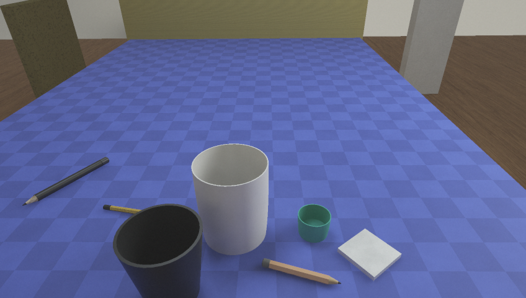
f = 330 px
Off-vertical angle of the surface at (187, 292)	8°
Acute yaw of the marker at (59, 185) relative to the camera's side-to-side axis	59°
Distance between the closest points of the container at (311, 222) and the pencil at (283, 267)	1.8 in
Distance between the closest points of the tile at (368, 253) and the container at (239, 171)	3.5 in
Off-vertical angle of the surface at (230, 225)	1°
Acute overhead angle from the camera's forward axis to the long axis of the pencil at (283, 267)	71°
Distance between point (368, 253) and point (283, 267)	4.1 in
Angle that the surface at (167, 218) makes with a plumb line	8°
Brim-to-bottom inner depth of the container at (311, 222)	0.9 in
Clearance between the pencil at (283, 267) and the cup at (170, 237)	2.7 in
